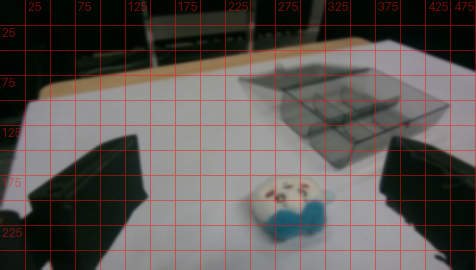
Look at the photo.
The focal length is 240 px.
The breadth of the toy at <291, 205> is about six centimetres.
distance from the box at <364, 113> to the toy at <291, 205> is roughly twenty-two centimetres
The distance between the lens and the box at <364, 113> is thirty-five centimetres.
